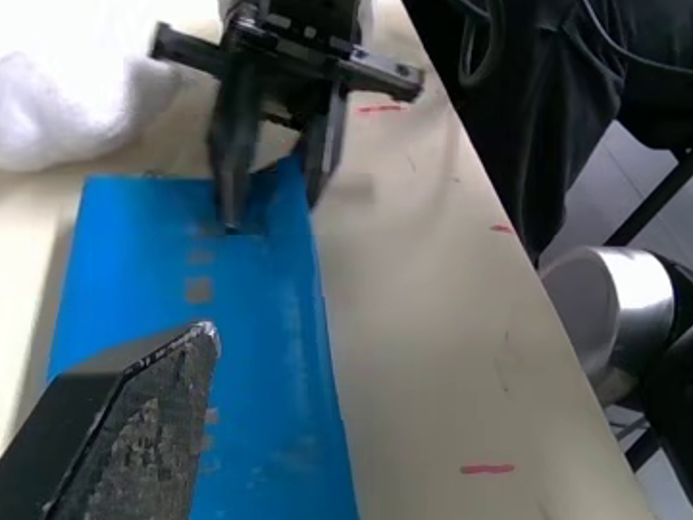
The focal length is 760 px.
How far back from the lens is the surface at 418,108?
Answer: 36.6 centimeters
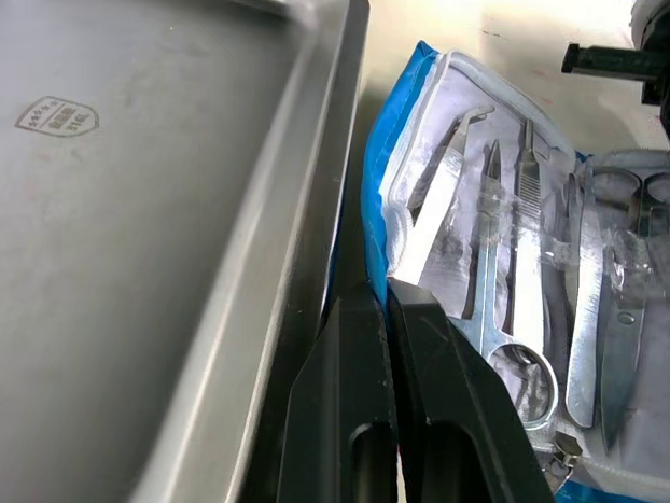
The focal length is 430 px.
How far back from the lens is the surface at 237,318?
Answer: 11.6 centimeters
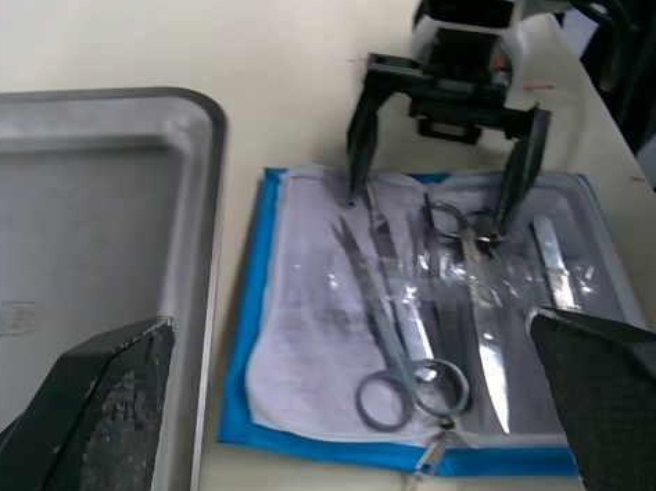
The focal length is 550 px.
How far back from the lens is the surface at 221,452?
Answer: 21.4 centimeters
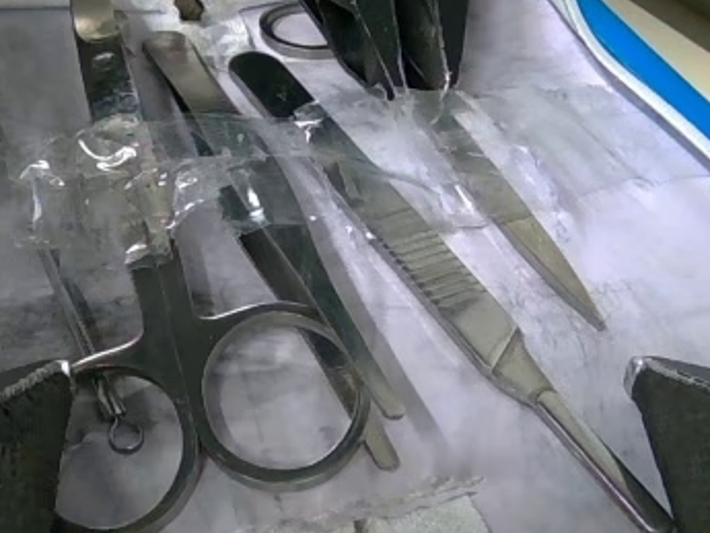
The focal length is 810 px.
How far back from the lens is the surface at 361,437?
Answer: 9.4 centimeters
